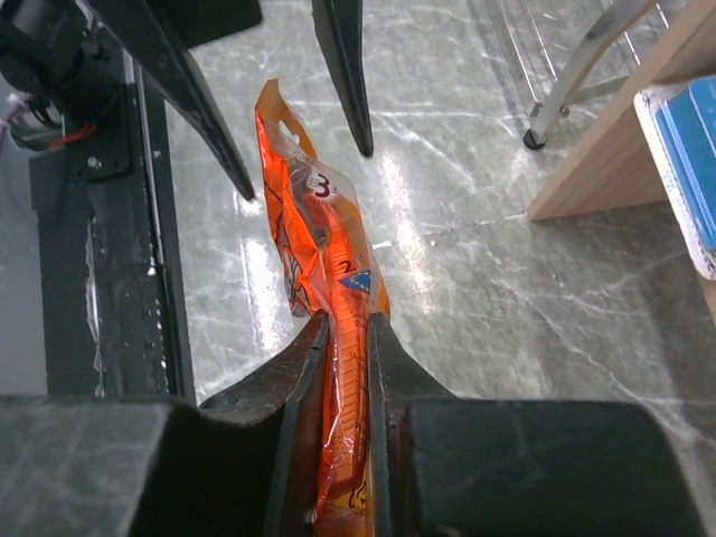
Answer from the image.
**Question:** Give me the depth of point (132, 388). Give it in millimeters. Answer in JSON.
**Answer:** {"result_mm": 417}

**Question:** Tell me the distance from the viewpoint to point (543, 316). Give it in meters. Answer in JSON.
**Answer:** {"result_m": 0.415}

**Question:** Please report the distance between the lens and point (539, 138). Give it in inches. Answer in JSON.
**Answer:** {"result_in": 17.4}

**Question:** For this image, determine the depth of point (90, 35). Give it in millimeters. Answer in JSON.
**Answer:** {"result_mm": 503}

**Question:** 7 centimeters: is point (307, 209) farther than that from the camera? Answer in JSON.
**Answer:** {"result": true}

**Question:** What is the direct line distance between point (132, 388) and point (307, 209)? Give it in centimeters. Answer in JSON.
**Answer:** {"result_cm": 35.9}

